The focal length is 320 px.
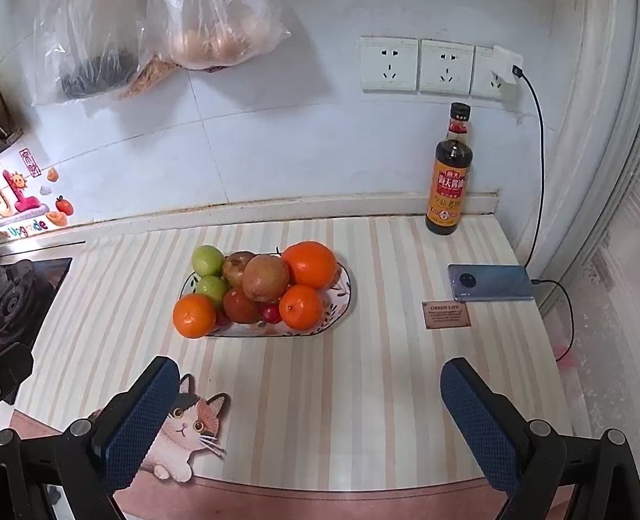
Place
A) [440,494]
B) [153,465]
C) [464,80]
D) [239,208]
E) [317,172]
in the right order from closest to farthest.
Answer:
[440,494] < [153,465] < [464,80] < [317,172] < [239,208]

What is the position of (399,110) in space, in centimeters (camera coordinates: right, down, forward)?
(12.6, -23.7, 45.4)

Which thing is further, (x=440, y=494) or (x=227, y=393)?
(x=227, y=393)

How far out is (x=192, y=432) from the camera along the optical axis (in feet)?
1.175

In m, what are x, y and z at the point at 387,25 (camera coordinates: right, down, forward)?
(0.097, -0.329, 0.349)

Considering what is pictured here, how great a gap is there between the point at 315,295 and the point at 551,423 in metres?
0.396

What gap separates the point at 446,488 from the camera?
0.946 feet

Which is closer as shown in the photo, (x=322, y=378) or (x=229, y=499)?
(x=229, y=499)

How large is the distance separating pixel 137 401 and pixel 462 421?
4.12 inches

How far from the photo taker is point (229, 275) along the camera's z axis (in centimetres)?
46.5

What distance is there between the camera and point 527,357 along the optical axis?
388mm

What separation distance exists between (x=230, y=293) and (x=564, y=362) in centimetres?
61.8

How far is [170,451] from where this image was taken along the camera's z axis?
1.109 feet

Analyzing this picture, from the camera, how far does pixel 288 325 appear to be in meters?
0.429

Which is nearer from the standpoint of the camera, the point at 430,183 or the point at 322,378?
the point at 322,378

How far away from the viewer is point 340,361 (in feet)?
1.378

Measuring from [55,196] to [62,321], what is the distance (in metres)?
0.310

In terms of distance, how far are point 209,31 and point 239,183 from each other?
318 millimetres

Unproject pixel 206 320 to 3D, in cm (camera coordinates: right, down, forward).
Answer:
(-15.3, 8.2, 40.6)

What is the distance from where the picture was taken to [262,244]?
58.2 cm

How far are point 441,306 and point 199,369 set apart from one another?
14.84 inches

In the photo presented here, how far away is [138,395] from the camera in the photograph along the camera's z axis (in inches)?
3.13

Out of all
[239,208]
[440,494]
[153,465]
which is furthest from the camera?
[239,208]
